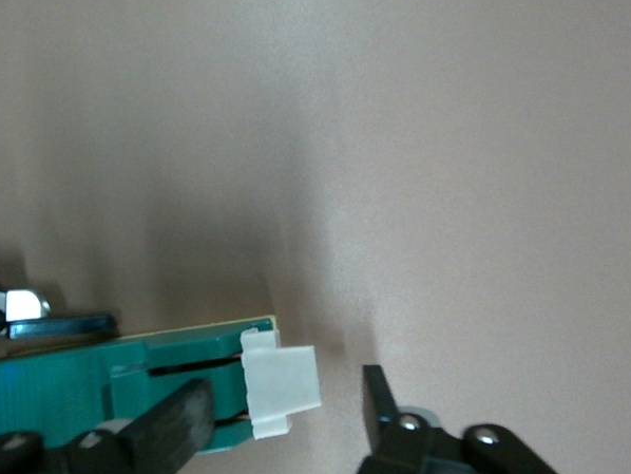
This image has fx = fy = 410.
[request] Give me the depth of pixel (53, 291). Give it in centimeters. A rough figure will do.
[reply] 19 cm.
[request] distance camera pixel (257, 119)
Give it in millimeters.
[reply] 207 mm.
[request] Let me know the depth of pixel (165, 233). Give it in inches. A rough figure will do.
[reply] Its depth is about 8 in.
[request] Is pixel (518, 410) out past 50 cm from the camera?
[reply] no
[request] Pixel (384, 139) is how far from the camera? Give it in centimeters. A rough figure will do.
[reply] About 21 cm from the camera.
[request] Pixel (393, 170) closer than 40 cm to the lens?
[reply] yes
